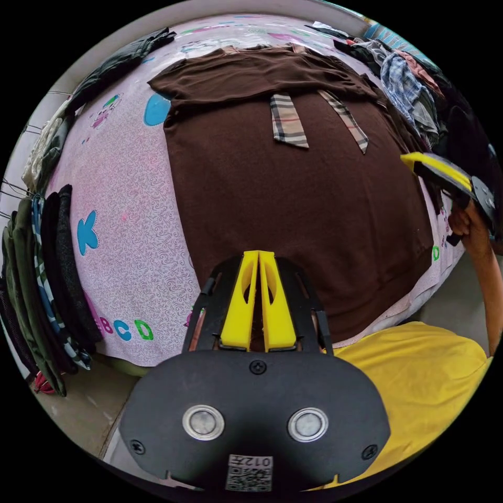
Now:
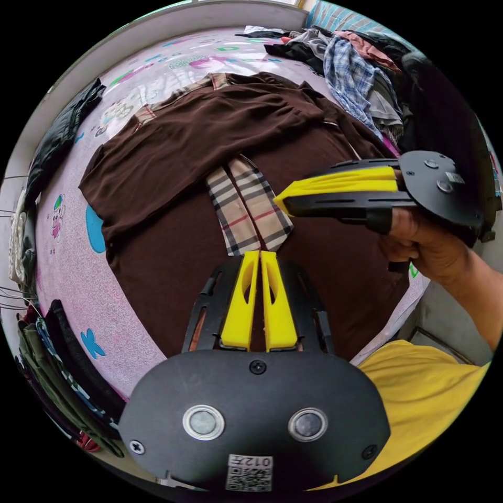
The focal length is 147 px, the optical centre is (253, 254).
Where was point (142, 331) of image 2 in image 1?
[167, 202]
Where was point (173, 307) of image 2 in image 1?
[223, 174]
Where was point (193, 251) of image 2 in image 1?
[264, 132]
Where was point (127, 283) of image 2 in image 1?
[176, 147]
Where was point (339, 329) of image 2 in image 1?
[379, 262]
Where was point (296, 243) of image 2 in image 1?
[354, 159]
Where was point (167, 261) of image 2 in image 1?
[234, 133]
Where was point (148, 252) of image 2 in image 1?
[216, 124]
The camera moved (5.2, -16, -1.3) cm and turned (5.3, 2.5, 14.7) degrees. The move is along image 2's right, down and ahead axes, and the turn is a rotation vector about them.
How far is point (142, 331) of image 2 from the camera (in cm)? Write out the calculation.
Match in image 1: (167, 202)
Lens distortion: too large to triangulate
Depth by eye ≈ 19.7 cm
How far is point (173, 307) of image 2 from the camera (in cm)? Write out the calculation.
Match in image 1: (223, 174)
Lens distortion: too large to triangulate
Depth by eye ≈ 20.1 cm
